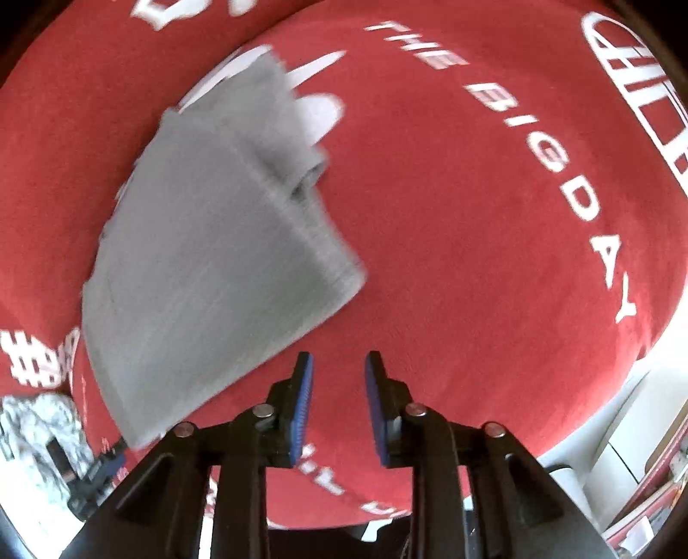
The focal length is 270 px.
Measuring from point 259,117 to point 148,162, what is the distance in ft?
0.498

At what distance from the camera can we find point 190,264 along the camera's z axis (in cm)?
15.8

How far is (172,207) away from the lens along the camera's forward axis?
0.169 meters

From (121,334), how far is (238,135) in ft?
0.761

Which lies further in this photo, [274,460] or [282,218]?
[282,218]

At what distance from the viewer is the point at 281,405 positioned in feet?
0.275

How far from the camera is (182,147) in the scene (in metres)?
0.169

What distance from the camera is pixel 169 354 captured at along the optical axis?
0.173m

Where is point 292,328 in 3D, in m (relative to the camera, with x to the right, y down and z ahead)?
(-0.023, 0.020, 0.135)

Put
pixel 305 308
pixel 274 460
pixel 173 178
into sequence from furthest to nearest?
pixel 173 178 > pixel 305 308 > pixel 274 460

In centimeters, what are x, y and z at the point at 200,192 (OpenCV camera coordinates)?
(-9.2, -6.7, 15.5)

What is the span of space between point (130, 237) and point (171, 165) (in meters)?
0.088

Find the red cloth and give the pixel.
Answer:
[473,237]

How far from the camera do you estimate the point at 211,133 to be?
0.507 ft

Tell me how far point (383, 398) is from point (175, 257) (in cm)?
16.7

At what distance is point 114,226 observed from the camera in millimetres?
229

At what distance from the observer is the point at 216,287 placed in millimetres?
150
